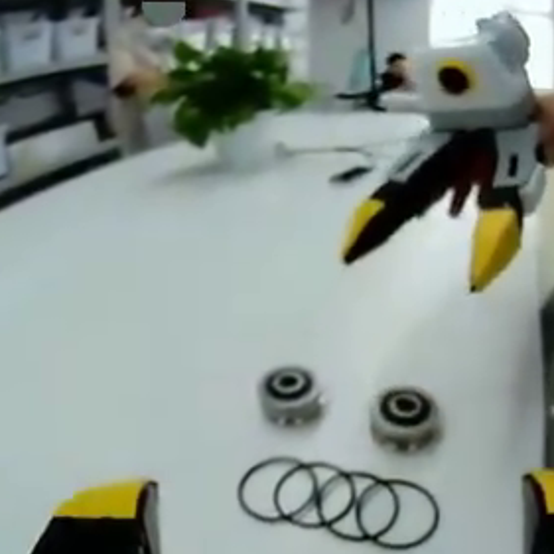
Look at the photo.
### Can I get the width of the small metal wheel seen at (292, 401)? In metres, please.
About 0.039 metres.

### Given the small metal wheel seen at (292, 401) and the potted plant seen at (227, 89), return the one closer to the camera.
The small metal wheel.

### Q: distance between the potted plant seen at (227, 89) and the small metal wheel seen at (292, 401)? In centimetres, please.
About 74.7 centimetres.

